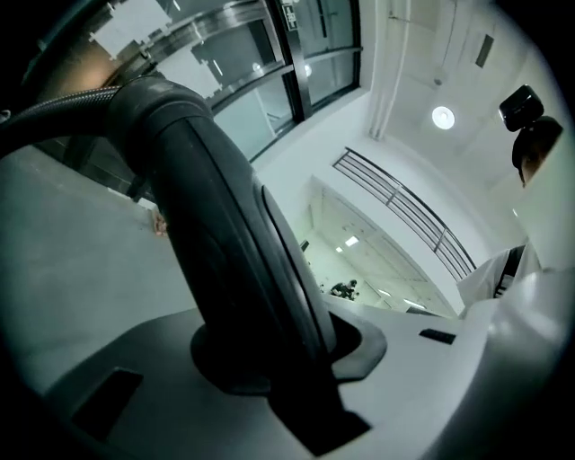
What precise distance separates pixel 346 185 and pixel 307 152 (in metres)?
1.17

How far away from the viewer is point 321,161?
270.1cm

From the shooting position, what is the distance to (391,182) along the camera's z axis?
8.720 feet

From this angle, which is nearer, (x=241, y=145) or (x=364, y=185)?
(x=241, y=145)

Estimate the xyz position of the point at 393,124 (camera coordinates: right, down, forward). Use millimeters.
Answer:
(2755, -2697, 2485)

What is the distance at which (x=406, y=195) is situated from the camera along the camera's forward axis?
249.7 centimetres

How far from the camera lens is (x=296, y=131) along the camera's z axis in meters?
1.92

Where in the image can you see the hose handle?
[216,225]

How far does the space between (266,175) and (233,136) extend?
2.375ft

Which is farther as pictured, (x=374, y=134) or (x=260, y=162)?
(x=374, y=134)

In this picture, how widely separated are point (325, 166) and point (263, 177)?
1.77 meters

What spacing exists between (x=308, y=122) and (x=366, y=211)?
1990 millimetres

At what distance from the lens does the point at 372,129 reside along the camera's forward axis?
9.713 ft

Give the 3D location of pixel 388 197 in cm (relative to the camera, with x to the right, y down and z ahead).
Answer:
(227.5, -69.3, 260.5)

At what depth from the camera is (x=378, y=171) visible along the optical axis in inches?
109.95

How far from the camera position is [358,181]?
2.86 meters

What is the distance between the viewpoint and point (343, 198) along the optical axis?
274.6 centimetres
